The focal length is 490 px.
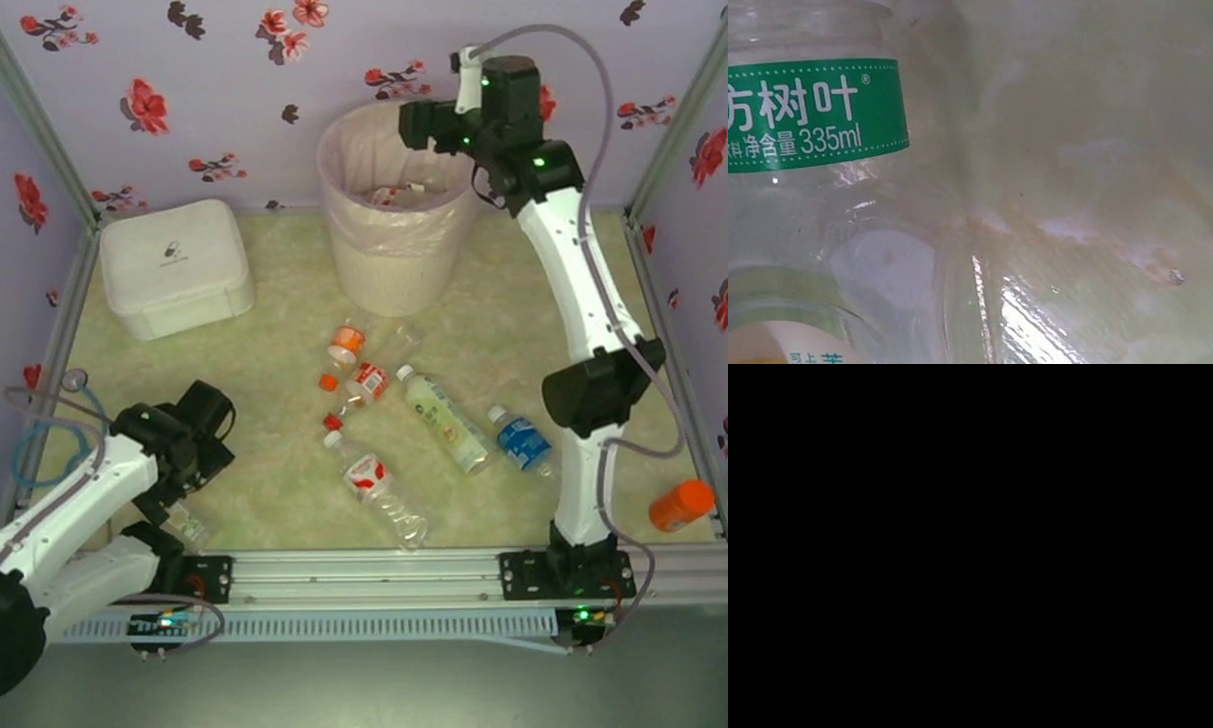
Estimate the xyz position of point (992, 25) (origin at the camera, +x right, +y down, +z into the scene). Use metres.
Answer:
(0.006, -0.040, 0.125)

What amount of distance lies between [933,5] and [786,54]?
49mm

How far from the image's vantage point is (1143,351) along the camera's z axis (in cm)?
13.7

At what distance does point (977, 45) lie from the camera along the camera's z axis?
126 millimetres

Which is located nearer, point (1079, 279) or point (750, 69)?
point (750, 69)

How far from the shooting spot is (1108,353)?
0.455 feet

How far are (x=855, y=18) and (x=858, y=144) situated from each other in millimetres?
26

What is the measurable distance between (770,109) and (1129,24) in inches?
3.36

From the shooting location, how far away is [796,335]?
0.094 meters

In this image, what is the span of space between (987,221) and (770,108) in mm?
66

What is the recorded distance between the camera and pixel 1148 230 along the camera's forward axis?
0.425ft

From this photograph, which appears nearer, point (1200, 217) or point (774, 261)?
point (774, 261)

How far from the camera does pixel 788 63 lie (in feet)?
0.291

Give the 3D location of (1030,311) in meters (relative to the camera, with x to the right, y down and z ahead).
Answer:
(0.017, 0.038, 0.140)

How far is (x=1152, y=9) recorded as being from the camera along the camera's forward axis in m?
0.118

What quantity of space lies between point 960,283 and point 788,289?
0.184ft

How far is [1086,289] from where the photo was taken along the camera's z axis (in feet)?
0.445

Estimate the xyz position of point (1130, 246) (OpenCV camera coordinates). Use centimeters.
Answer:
(4.5, 1.8, 13.1)

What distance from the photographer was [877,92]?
0.098 metres

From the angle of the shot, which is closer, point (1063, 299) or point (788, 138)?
point (788, 138)

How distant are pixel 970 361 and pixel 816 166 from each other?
8.1 cm
